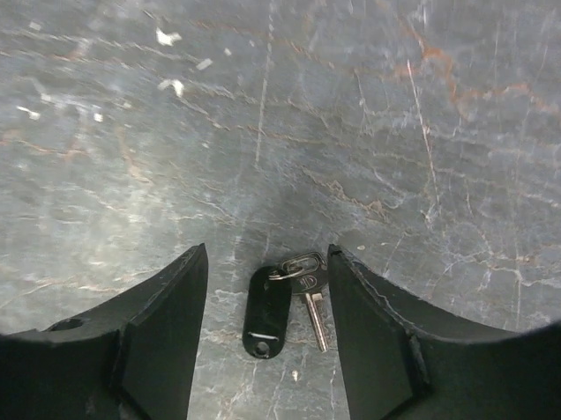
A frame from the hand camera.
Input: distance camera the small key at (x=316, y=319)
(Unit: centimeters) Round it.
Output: 20 cm
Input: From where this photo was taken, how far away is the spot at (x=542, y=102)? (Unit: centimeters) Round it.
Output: 20 cm
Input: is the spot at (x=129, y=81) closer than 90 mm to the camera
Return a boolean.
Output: False
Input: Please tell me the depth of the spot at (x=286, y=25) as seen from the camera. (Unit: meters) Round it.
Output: 0.19 m
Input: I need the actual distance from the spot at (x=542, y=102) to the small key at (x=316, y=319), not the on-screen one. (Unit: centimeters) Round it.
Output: 16 cm
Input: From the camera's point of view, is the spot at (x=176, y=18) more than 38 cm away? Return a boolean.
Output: False
